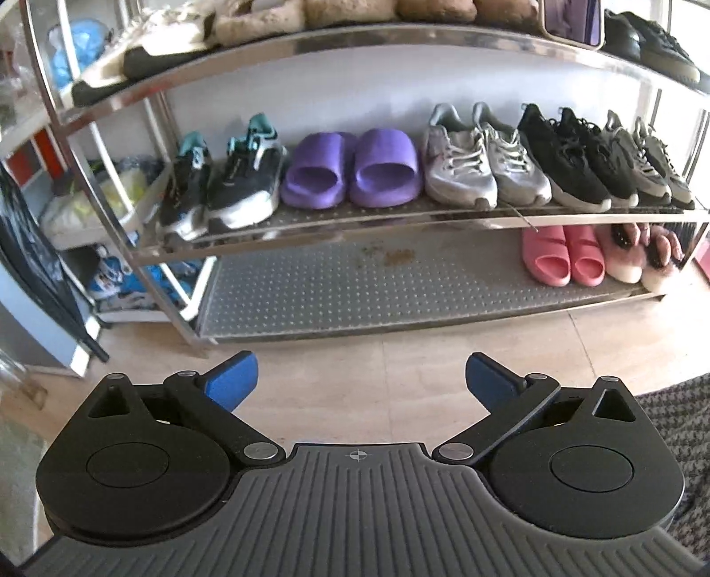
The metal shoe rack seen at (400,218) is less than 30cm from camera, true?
no
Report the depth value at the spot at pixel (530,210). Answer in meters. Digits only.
0.471
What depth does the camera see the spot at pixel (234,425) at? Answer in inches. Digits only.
2.7
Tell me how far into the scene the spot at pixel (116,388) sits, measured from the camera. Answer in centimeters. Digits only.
7.4
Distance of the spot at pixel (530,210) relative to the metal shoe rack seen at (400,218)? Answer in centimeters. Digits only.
21.4
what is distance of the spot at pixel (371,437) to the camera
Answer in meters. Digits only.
0.568
